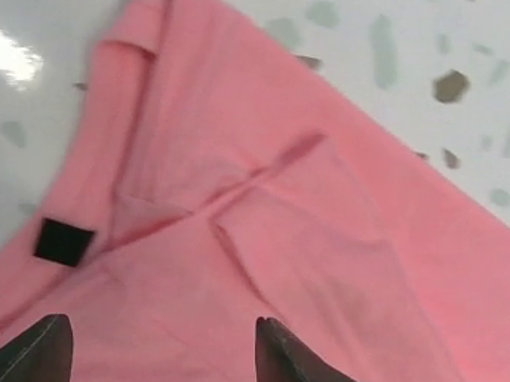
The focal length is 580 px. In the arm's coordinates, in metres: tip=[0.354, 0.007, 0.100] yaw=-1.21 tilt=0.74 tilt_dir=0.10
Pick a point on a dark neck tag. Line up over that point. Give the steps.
Dark neck tag: pixel (65, 243)
Going straight down, the gripper lands at: (120, 267)
Gap right in the image ≈ -0.021 m
Gap up in the image ≈ 0.009 m
Image right, in the arm's axes = (cos(yaw), sin(yaw)) = (cos(-1.21), sin(-1.21)) = (0.353, -0.936)
Image up, in the arm's axes = (-sin(yaw), cos(yaw)) = (0.936, 0.353)
Move = gap right × image right + gap up × image up = -0.021 × (0.353, -0.936) + 0.009 × (0.936, 0.353) = (0.001, 0.023) m
Goal = tip + move = (0.354, 0.007) + (0.001, 0.023) = (0.355, 0.030) m
Length of the move = √(0.001² + 0.023²) = 0.023 m
Lined up already (within 0.02 m)? 0.023 ≥ 0.02, so no
